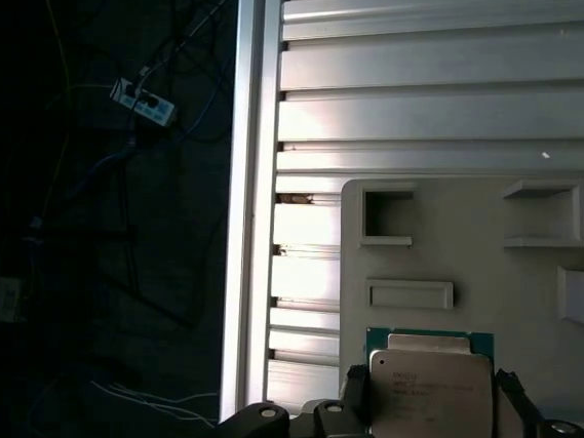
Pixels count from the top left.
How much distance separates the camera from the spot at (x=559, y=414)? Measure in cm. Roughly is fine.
Approx. 24 cm
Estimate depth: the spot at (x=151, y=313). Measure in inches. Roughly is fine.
Approx. 49 in
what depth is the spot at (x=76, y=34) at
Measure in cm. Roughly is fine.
Approx. 140 cm
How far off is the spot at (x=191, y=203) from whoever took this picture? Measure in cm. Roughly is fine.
Approx. 123 cm
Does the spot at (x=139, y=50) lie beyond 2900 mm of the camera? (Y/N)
N
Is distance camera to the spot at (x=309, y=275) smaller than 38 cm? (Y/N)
Y
